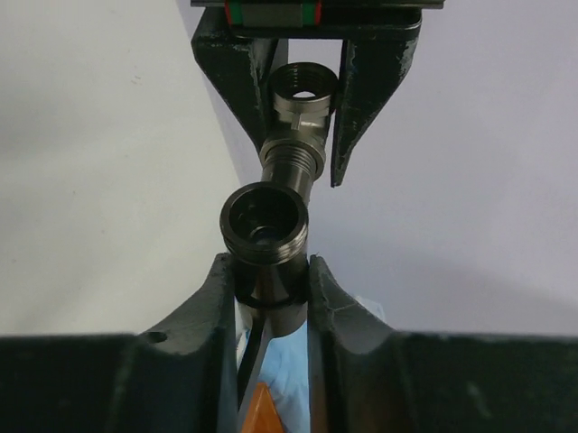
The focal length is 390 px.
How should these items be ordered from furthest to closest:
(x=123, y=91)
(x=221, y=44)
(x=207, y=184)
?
(x=207, y=184) → (x=123, y=91) → (x=221, y=44)

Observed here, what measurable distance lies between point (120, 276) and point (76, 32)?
0.821 feet

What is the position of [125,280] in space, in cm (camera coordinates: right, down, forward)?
(-15.6, 6.1, 36.8)

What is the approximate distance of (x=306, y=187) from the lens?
150mm

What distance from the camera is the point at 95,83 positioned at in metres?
0.397

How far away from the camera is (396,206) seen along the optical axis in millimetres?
751

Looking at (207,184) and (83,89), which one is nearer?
(83,89)

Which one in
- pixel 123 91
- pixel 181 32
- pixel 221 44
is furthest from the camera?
pixel 181 32

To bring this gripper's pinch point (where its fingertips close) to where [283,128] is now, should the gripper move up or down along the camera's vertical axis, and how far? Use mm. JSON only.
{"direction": "up", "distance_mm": 53}

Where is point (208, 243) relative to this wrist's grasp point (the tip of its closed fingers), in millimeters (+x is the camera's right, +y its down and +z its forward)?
(-111, 21, 409)

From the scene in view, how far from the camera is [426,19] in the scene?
0.655 metres

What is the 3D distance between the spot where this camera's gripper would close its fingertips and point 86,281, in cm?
23.9

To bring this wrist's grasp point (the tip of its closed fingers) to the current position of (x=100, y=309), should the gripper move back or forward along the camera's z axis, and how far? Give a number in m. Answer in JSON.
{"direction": "forward", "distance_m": 0.177}

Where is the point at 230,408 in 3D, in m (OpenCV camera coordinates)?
(-0.014, 0.047, 0.094)

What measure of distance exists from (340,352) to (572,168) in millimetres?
793

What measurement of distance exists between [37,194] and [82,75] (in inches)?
5.96

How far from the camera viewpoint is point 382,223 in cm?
76.5

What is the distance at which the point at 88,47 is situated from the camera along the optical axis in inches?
15.77

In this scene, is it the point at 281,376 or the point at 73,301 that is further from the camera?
the point at 281,376

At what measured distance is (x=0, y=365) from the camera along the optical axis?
0.106 ft

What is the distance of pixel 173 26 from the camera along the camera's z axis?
0.633m

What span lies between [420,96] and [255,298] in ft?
2.140

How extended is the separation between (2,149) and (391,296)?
711 mm

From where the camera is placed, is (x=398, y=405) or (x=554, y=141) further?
(x=554, y=141)

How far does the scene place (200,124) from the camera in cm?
64.0

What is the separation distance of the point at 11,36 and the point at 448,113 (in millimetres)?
632

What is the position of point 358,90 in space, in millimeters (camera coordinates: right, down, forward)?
(25, -45, 140)
